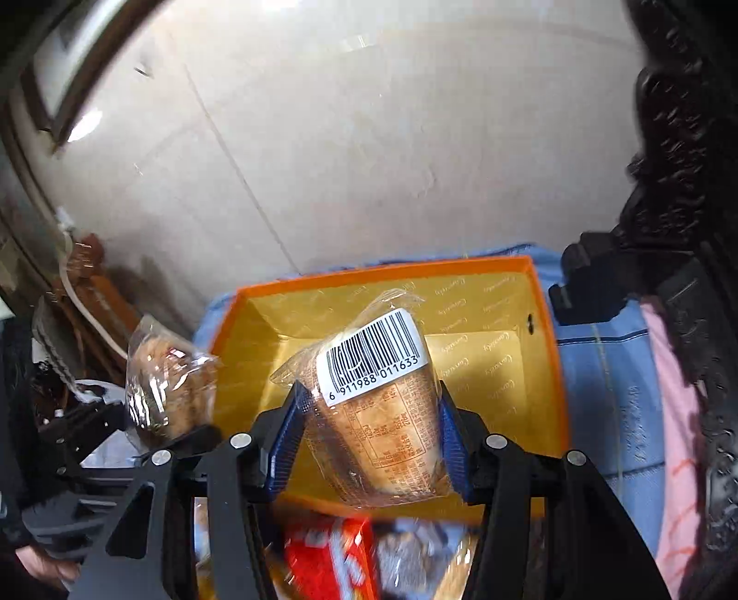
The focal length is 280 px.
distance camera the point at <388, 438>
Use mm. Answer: 98 mm
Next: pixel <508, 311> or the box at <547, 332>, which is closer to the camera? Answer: the box at <547, 332>
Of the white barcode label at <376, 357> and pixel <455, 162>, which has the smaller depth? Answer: the white barcode label at <376, 357>
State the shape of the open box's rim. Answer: The rim is roughly rectangular.
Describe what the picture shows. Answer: A black gripper holds a wrapped snack with a barcode over an open yellow box with an orange rim, while another wrapped item is held at the left and more packets lie below.
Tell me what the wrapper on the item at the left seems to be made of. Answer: It seems to be made of clear plastic.
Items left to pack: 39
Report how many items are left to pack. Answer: 39 items
